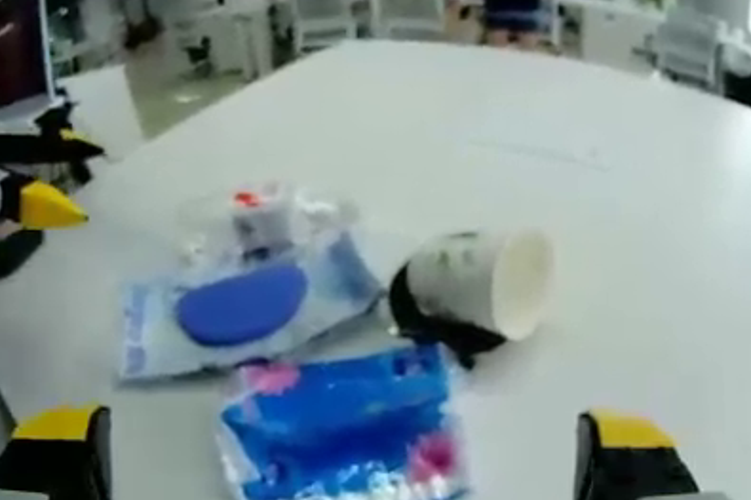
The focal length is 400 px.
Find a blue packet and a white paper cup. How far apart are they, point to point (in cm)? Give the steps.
Blue packet: at (343, 438), depth ≈ 20.4 cm
White paper cup: at (478, 278), depth ≈ 21.9 cm
Gap in the image plane ≈ 11.7 cm
Depth gap = 21.9 - 20.4 = 1.5 cm
Total distance = sqrt(gap in the image plane^2 + depth gap^2) = sqrt(11.7^2 + 1.5^2) = 11.8 cm
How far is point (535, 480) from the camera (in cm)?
17.7
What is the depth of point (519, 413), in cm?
21.3
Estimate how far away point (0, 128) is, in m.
0.249
